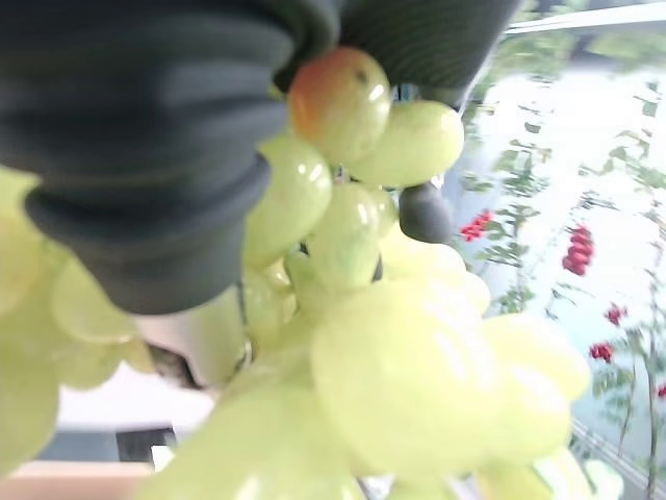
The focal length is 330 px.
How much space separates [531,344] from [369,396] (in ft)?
0.164

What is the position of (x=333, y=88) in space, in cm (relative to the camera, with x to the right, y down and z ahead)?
(0.4, -4.3, 8.0)

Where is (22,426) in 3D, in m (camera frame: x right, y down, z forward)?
(-0.072, 0.039, 0.078)

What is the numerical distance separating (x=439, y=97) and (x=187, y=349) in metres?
0.093

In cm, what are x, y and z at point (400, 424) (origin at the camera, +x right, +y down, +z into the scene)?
(1.7, 3.3, 6.8)

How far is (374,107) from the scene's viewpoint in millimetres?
83

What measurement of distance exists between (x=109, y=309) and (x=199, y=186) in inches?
1.71

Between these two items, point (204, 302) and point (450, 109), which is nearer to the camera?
point (204, 302)

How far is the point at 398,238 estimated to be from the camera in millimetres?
128

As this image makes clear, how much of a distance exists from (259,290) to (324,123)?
4.8 cm

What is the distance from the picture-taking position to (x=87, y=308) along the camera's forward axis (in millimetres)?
73

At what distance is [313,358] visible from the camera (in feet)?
0.250

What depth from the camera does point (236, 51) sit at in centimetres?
4.5

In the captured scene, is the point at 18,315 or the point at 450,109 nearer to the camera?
the point at 18,315

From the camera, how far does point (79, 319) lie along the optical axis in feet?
0.244

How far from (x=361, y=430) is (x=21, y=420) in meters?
0.081

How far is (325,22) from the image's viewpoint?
5.5 cm

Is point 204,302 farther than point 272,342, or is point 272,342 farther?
point 272,342

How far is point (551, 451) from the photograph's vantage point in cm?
7.4

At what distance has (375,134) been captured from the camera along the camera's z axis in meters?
0.089

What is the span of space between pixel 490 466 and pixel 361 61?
98 millimetres
